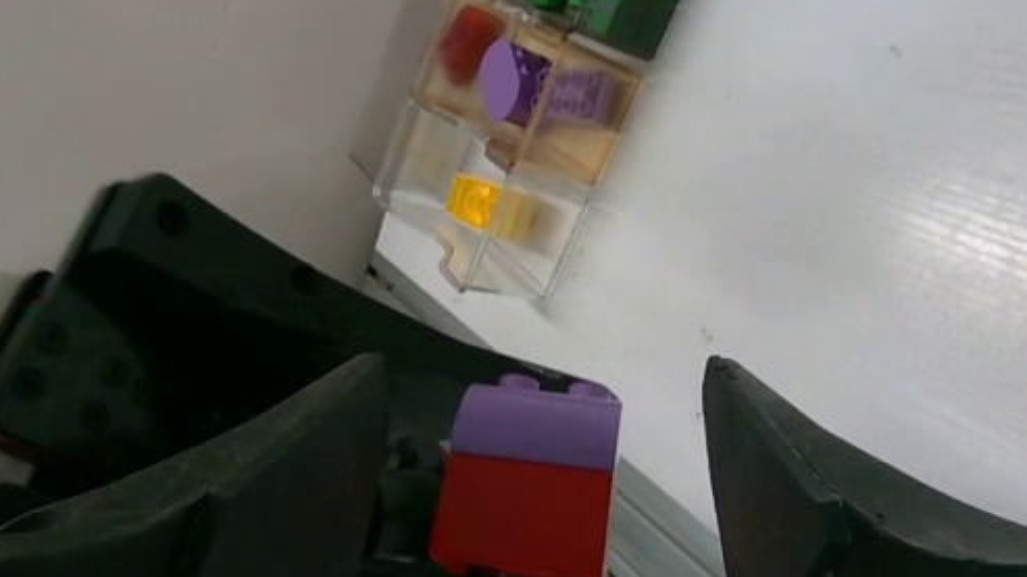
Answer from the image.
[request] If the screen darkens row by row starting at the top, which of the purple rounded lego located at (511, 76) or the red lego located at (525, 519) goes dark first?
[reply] The purple rounded lego.
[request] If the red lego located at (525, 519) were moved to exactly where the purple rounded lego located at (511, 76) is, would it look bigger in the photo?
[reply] No.
